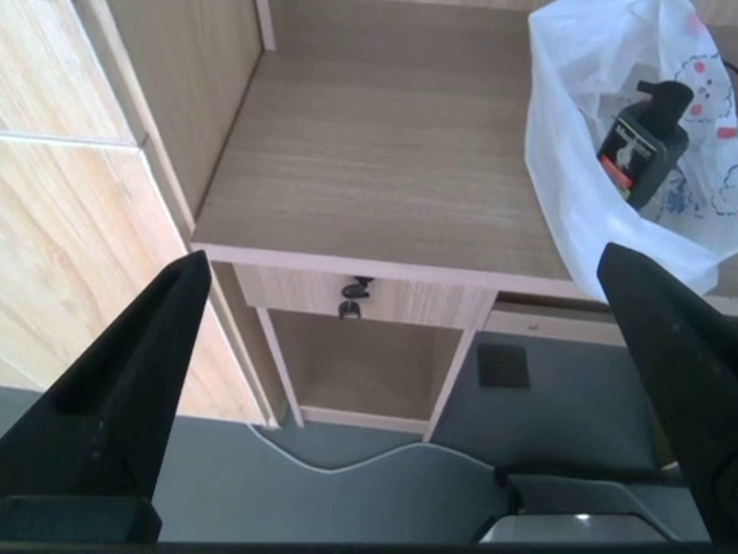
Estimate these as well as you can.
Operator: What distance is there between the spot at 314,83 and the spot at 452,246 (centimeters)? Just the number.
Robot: 30
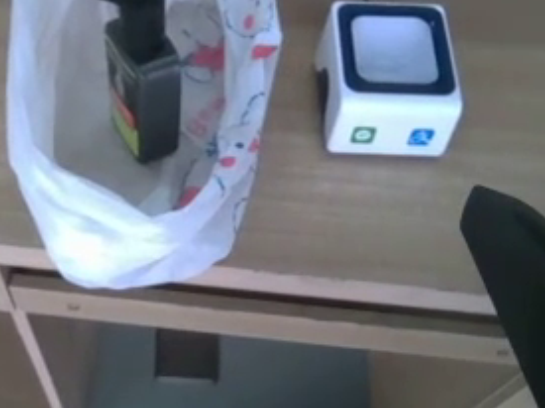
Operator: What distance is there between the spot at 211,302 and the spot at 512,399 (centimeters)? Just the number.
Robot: 36
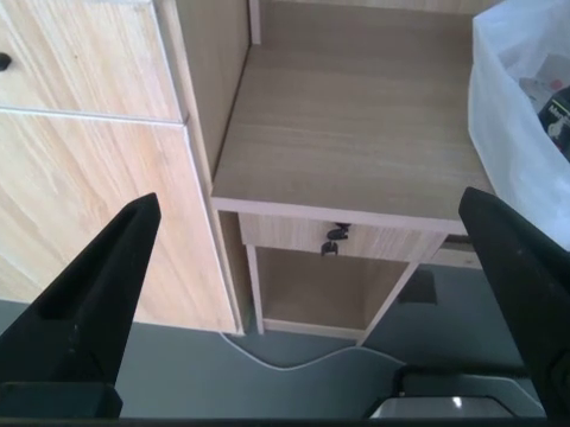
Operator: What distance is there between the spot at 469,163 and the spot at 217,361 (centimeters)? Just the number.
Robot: 84
